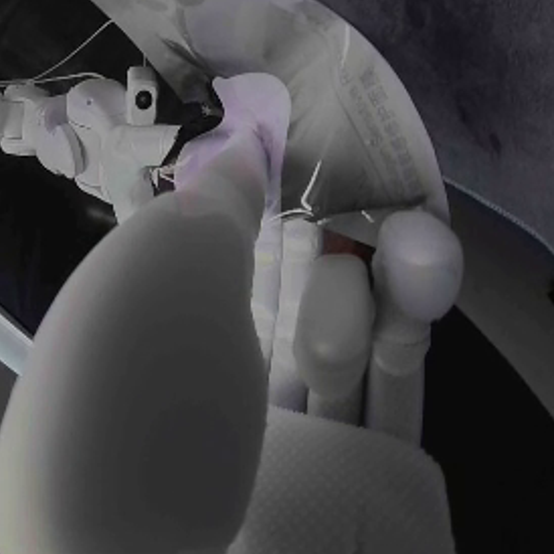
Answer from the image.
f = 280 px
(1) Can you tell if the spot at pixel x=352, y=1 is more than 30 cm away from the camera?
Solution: No.
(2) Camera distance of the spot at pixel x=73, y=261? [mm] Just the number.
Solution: 1178
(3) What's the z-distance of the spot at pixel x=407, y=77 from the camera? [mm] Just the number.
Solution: 157
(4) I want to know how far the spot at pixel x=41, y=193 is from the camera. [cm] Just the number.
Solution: 97.5
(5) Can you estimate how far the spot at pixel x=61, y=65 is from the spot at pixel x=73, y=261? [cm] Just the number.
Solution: 81.2
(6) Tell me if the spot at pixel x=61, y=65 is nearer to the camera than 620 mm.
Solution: No.
